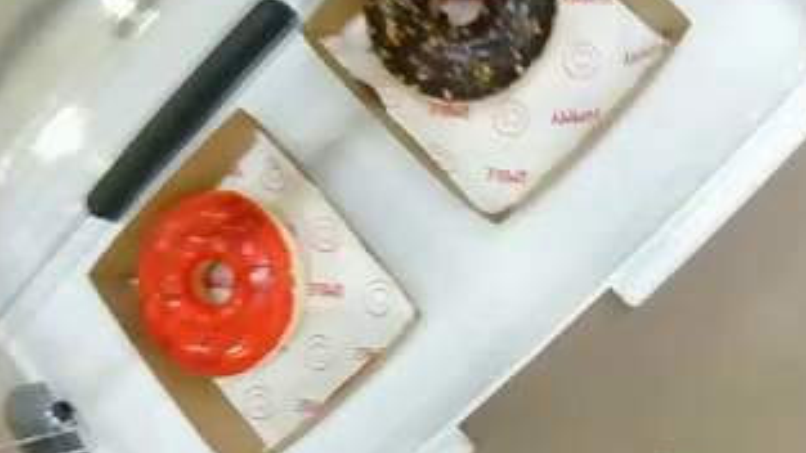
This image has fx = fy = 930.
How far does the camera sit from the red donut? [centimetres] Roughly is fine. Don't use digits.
forty-eight centimetres

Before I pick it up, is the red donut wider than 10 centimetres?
nope

